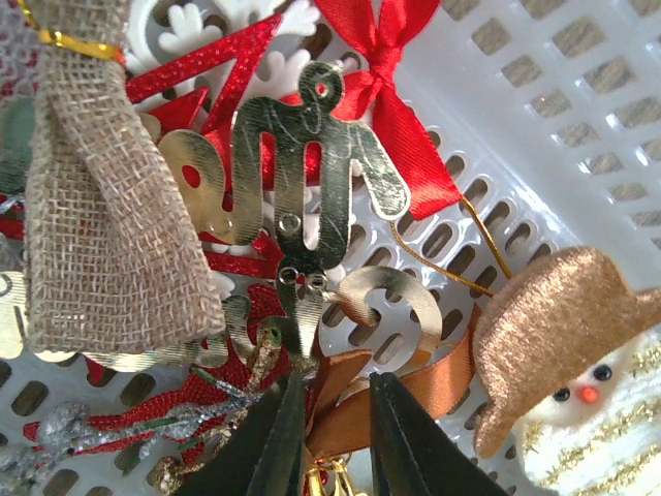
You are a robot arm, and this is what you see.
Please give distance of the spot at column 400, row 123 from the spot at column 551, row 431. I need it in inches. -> My estimate is 3.5 inches.
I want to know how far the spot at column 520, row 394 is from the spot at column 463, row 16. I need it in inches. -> I get 3.6 inches.
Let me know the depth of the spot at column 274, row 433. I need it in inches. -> I'd say 2.5 inches.
